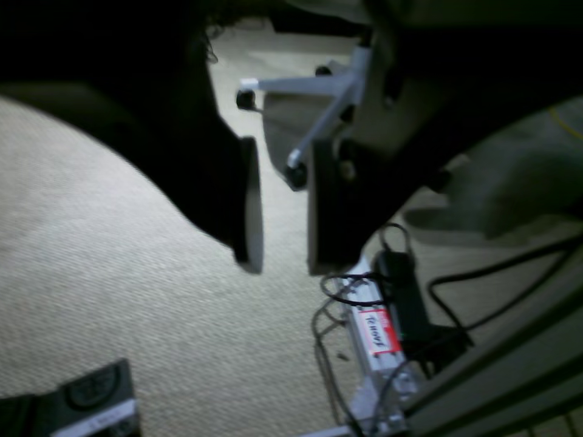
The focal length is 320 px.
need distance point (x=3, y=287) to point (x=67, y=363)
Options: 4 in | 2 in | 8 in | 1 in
8 in
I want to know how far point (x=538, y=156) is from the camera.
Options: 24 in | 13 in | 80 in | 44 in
44 in
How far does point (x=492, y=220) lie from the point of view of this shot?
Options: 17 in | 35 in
35 in
